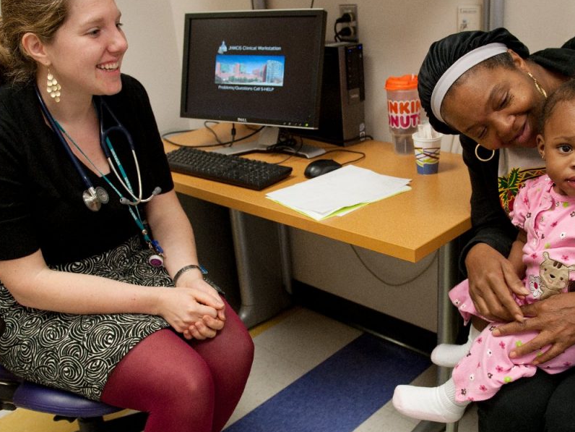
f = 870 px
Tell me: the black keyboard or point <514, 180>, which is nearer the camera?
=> Point <514, 180>
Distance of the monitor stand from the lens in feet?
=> 8.2ft
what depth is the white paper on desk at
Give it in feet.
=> 6.8ft
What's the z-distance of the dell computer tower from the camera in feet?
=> 7.8ft
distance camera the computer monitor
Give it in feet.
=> 8.0ft
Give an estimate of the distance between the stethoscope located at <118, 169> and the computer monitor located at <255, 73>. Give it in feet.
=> 2.1ft
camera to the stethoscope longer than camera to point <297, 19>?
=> No
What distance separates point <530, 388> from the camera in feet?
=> 5.5ft
